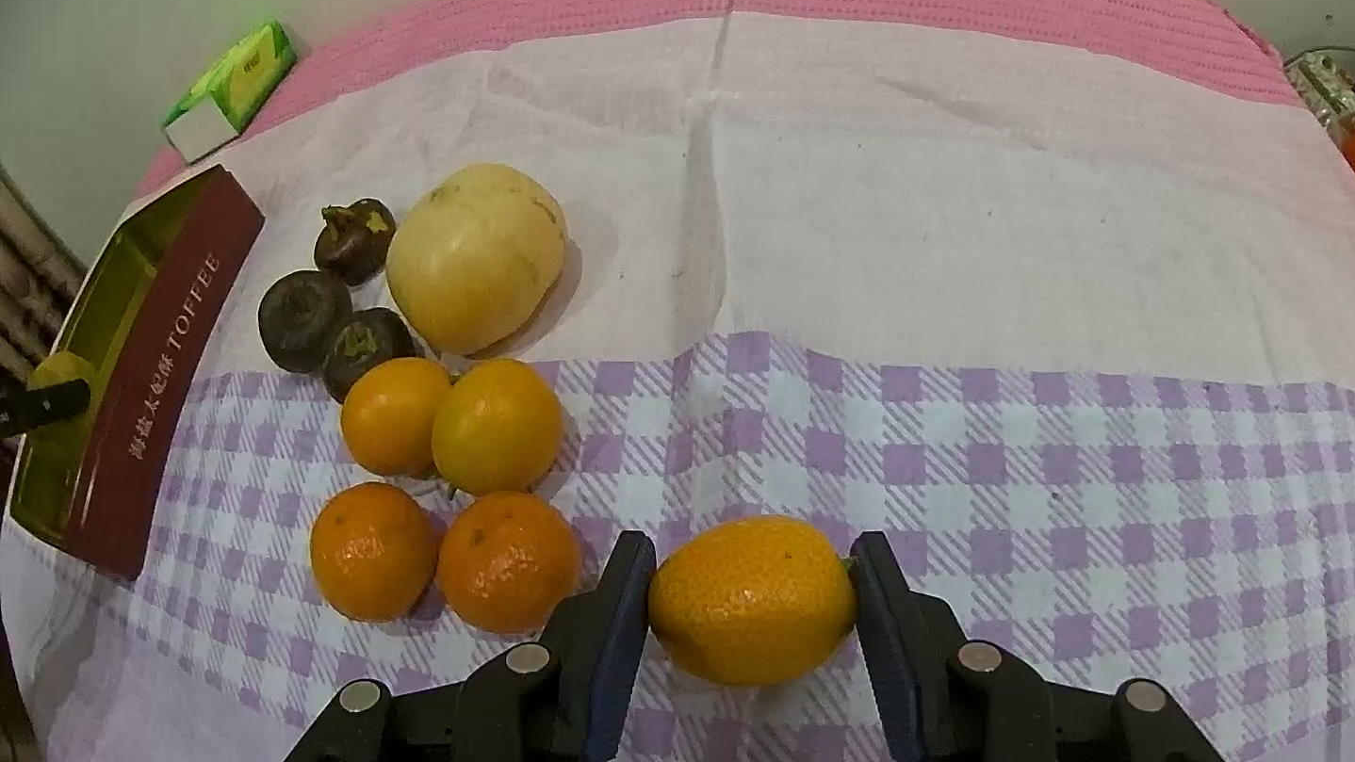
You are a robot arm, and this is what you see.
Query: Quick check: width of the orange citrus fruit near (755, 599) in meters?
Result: ~0.037 m
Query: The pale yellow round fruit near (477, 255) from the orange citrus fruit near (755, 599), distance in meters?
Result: ~0.126 m
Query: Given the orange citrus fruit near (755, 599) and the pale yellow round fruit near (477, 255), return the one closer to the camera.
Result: the orange citrus fruit
